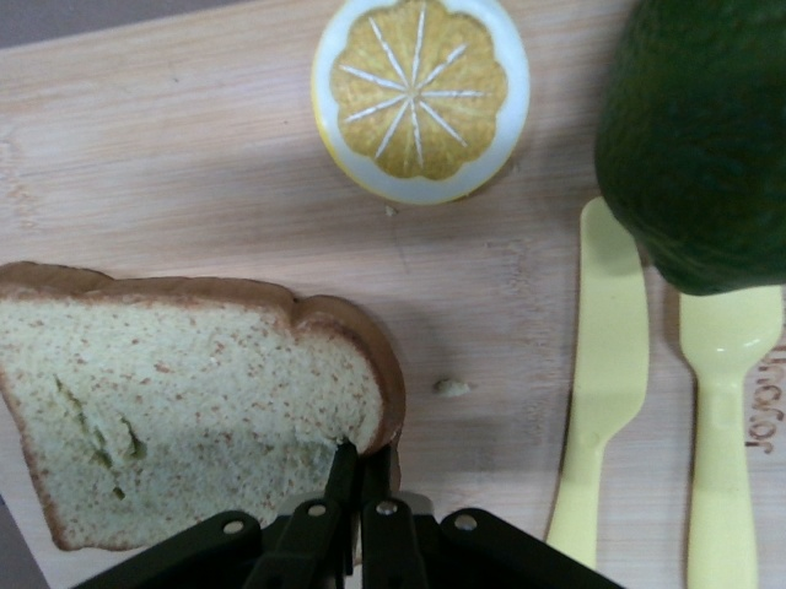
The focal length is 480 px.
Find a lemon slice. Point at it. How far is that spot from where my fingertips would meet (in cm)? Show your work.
Where the fingertips would meet: pixel (364, 469), depth ≈ 16.4 cm
Lemon slice: pixel (421, 80), depth ≈ 12.6 cm
Ahead = object depth - fingertip depth = 12.6 - 16.4 = -3.8 cm
Right of the fingertips ≈ 1.8 cm
Down from the fingertips ≈ -11.7 cm
Distance = √(ahead² + right² + down²) = √((-3.8)² + 1.8² + (-11.7)²) = 12.4 cm
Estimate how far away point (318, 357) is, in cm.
13.9
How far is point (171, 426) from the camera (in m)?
0.156
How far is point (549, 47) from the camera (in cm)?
12.2
